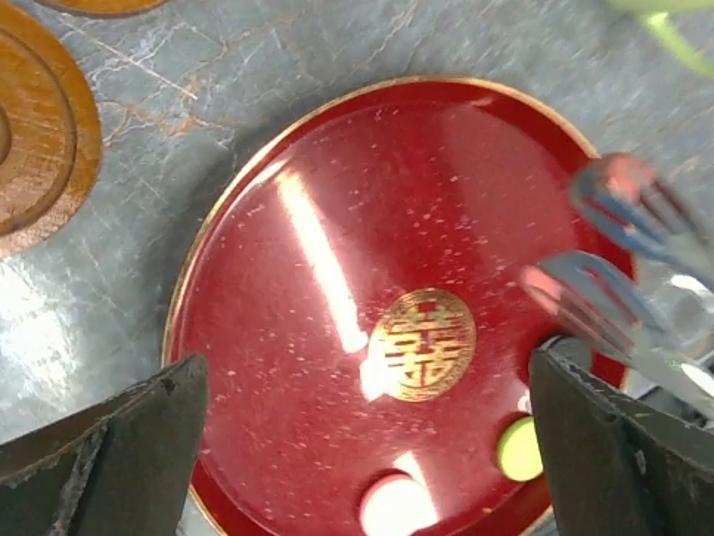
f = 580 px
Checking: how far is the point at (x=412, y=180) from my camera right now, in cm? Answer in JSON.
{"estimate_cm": 32.4}
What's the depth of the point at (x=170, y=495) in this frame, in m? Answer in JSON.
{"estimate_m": 0.122}
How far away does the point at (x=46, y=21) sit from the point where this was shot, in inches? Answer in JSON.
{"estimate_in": 9.8}
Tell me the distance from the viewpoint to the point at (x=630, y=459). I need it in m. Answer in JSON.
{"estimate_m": 0.087}
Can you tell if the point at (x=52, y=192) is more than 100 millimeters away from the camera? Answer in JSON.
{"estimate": true}
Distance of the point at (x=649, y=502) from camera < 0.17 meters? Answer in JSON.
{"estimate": true}
